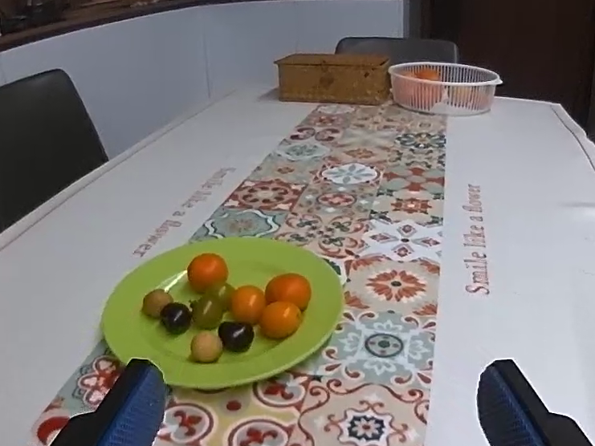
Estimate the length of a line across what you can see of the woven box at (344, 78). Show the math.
Actual size ≈ 25.4 cm
Edge pixels: (279, 77), (388, 80)
Size in the image = √((388 − 279)² + (80 − 77)²) = 109 px
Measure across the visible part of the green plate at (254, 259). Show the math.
Actual size ≈ 21.4 cm
Edge pixels: (104, 339), (341, 286)
Size in the image = √((341 − 104)² + (339 − 286)²) = 243 px
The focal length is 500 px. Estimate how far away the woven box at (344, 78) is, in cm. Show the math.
Distance = focal length × actual size ÷ size in the image = 500 × 25.4 ÷ 109 = 116.5 cm
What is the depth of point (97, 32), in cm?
136.8
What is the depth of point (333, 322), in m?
0.399
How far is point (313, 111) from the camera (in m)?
1.049
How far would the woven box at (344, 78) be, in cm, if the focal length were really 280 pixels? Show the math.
Distance = focal length × actual size ÷ size in the image = 280 × 25.4 ÷ 109 = 65.2 cm
